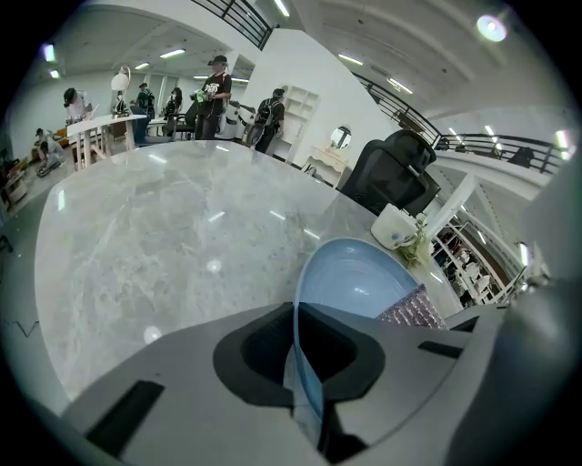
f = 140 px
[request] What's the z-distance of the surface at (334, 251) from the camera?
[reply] 17.9 cm
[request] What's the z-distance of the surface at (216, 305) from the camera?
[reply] 9.9 cm
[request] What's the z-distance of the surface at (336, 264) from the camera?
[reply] 17.7 cm
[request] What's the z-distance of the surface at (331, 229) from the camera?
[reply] 26.5 cm
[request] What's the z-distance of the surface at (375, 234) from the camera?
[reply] 32.6 cm
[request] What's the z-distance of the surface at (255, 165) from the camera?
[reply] 37.1 cm
